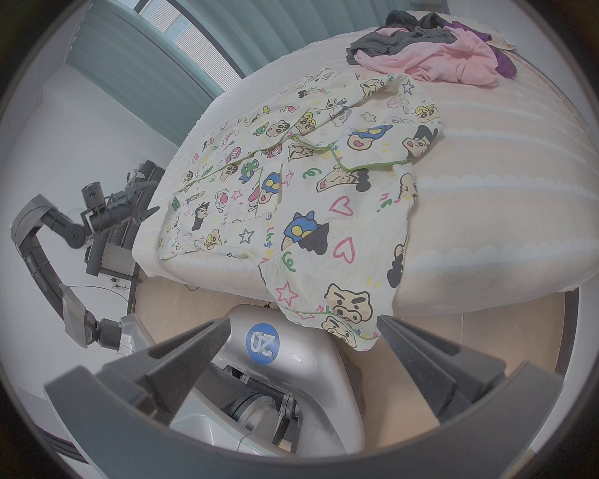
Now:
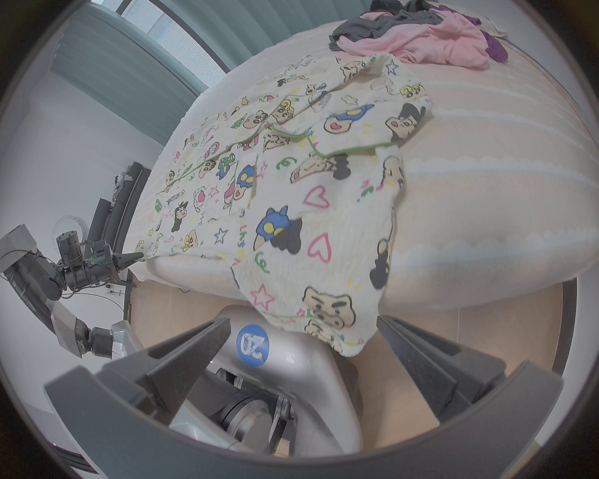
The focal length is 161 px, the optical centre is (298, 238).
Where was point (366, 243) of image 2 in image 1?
[384, 247]
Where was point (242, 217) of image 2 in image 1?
[268, 220]
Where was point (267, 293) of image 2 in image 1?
[291, 290]
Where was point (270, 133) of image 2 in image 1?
[295, 144]
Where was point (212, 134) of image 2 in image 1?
[233, 139]
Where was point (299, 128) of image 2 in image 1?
[321, 141]
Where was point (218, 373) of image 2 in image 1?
[225, 369]
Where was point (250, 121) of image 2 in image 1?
[273, 130]
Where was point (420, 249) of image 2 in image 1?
[429, 254]
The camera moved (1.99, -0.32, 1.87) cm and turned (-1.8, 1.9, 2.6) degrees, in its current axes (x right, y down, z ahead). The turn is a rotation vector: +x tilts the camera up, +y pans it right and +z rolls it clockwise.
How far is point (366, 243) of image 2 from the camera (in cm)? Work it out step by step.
In image 1: (384, 247)
Lens distortion: too large to triangulate
Depth ≈ 11.0 cm
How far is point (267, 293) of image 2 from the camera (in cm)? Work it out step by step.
In image 1: (291, 290)
Lens distortion: small
With the camera's turn undone = (291, 290) rotated by (1.8, -1.9, -2.6) degrees = (288, 285)
Disparity in x = 288 - 267 = 21 px
Pixels from centre = 288 - 298 = -10 px
Depth = (focal length * move right - pixels from centre * move ahead) / disparity = (161 * 1.99 - (-10) * 1.87) / 21 = (320.39 - (-18.7)) / 21 = 339.09 / 21 = 16.1 cm
